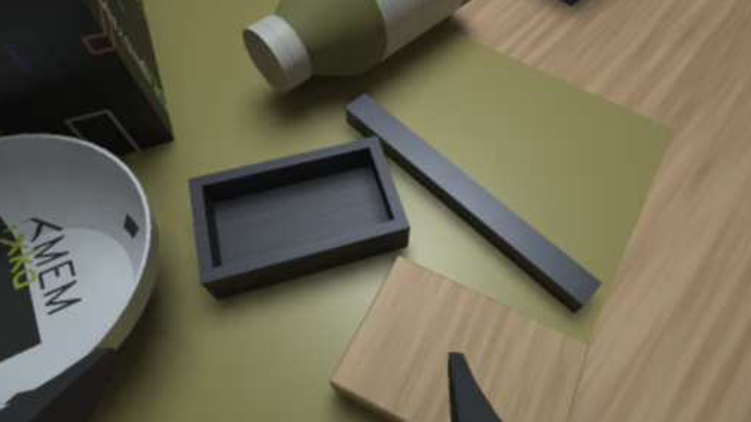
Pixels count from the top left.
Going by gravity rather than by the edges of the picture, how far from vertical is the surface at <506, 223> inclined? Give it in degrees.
90 degrees
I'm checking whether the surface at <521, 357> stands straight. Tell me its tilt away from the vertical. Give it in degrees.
90 degrees
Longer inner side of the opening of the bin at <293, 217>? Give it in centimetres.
7 cm
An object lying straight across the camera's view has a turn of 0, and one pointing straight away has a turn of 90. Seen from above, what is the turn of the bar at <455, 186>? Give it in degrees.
46 degrees
